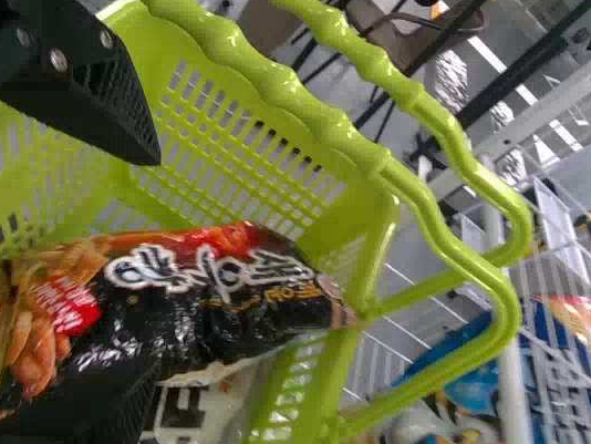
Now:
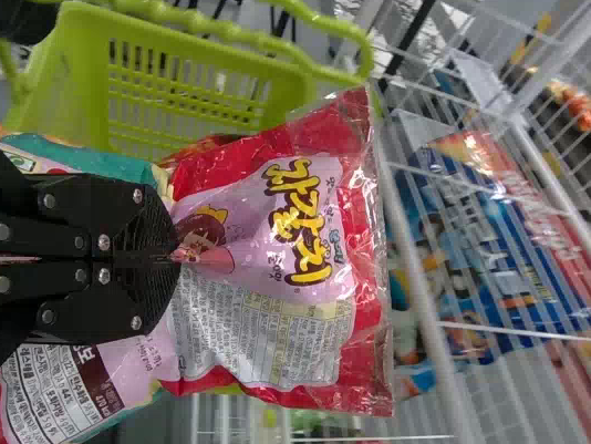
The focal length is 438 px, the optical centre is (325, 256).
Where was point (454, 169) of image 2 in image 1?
[565, 344]
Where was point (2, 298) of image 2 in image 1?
on the gripper
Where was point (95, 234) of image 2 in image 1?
moved
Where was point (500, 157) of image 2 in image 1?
out of view
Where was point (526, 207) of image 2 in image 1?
out of view
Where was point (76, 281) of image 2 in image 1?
on the gripper
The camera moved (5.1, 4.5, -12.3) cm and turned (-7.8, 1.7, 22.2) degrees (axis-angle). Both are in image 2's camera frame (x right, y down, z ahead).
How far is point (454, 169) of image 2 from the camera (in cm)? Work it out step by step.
Same point in image 1: (565, 344)
Lens distortion: small
Without the rotation = (565, 344) rotated by (7.8, -1.7, -22.2) degrees = (552, 192)
Shift in x = 552 - 454 = 98 px
Pixels from centre = 552 - 325 = 227 px
Depth = (focal length * move right - pixels from centre * move ahead) / shift = (438 * 5.1 - 227 * (-12.3)) / 98 = (2233.8 - (-2792.1)) / 98 = 5025.9 / 98 = 51.3 cm
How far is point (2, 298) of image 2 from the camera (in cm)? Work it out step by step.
Same point in image 1: it moves with the camera, so can't triangulate
Estimated depth ~ 9.2 cm
